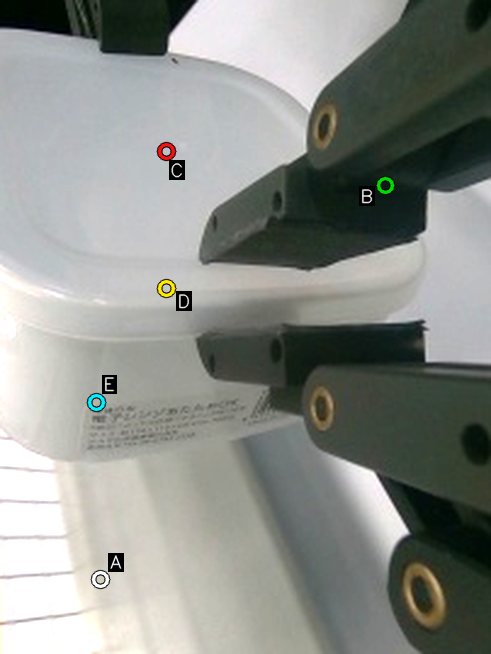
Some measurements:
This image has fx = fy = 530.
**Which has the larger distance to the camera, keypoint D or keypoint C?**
keypoint C

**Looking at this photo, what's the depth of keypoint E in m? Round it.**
0.14 metres

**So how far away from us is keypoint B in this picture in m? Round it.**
0.08 metres

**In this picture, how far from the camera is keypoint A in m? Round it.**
0.32 metres

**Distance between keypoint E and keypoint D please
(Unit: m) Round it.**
0.05 metres

